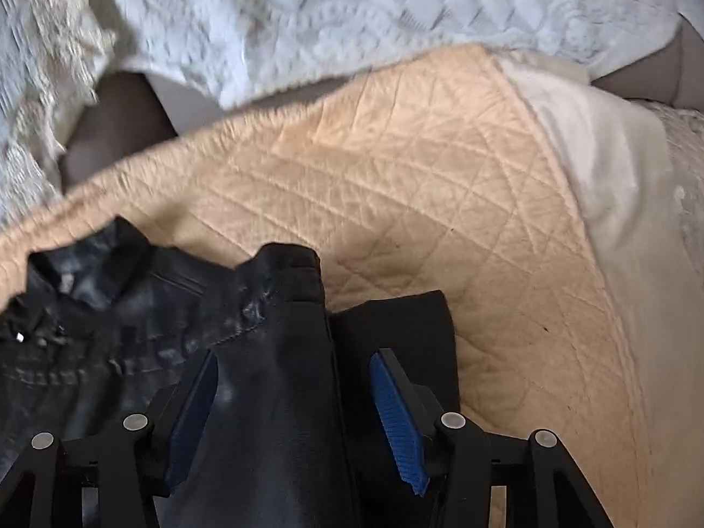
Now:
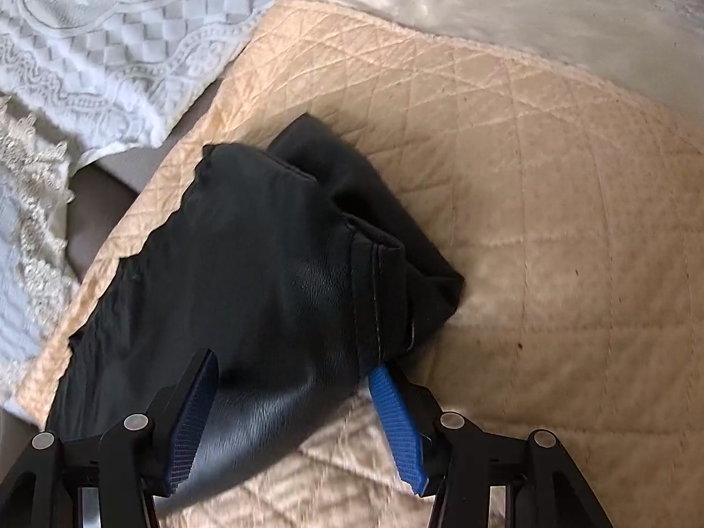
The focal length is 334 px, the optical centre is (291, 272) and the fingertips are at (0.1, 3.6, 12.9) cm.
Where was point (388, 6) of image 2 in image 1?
[588, 188]
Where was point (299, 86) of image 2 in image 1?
[442, 194]
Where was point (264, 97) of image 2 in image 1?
[387, 149]
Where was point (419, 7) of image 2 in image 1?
[610, 220]
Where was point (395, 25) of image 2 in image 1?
[580, 221]
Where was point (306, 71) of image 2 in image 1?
[461, 183]
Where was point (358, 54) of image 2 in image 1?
[527, 222]
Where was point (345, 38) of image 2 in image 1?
[528, 186]
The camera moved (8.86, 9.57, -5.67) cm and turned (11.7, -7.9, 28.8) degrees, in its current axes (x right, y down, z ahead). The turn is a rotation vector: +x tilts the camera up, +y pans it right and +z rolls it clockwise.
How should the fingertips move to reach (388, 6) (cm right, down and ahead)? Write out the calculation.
Match in image 1: (588, 188)
Lens distortion: too large to triangulate
Depth by eye ~ 19.4 cm
Right of the camera ~ 7.7 cm
Down from the camera ~ -21.1 cm
From the fingertips = (right, down, depth) - fingertips = (7.7, -21.1, 19.4) - (0.1, 3.6, 12.9) = (7.6, -24.7, 6.5) cm
Would the fingertips close on that exact spot? no
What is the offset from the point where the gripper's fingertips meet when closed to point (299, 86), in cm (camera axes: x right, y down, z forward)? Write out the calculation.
Match in image 1: (442, 194)
Lens distortion: large, but it has little effect on this depth
With the camera's turn undone = (442, 194) rotated by (-11.7, 7.9, -28.8) degrees = (448, 183)
Parallax in x = 448 - 299 = 149 px
Pixels from centre = 448 - 291 = 157 px
Depth = (focal length * move right - pixels from centre * move ahead) / parallax = (334 * 8.86 - 157 * (-5.67)) / 149 = (2959.24 - (-890.19)) / 149 = 3849.43 / 149 = 25.8 cm
Right of the camera ~ 0.7 cm
Down from the camera ~ -16.1 cm
From the fingertips = (right, down, depth) - fingertips = (0.7, -16.1, 25.8) - (0.1, 3.6, 12.9) = (0.6, -19.7, 12.9) cm
Would the fingertips close on that exact spot? no
